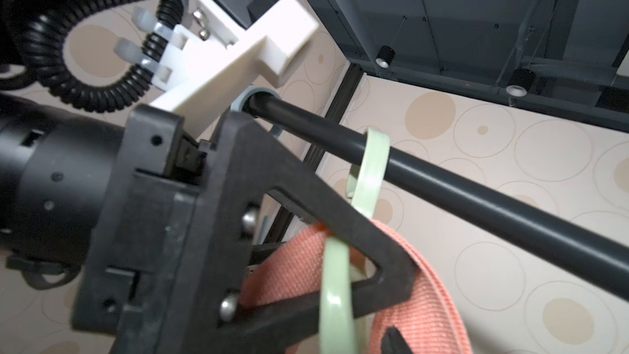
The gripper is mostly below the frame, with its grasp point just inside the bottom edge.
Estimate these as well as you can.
Query: How do I get my jaws over to the pale green hook located at <335, 313>? Need all three directions. In m, please.
Result: Right 0.001 meters, up 0.017 meters, back 0.003 meters.
